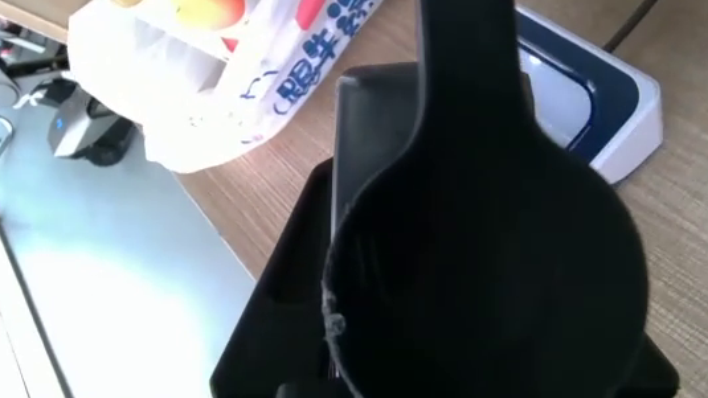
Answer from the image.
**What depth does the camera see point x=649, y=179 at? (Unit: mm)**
204 mm

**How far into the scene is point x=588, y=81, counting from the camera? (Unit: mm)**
165 mm

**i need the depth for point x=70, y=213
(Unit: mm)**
1958 mm

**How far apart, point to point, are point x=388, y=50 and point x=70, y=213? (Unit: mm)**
2096 mm

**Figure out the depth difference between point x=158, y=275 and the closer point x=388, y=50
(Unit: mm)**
1222 mm

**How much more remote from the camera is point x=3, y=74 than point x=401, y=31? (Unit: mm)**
1160 mm

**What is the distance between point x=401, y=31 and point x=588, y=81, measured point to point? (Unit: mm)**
171 mm

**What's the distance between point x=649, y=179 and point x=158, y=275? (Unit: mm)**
1591 mm

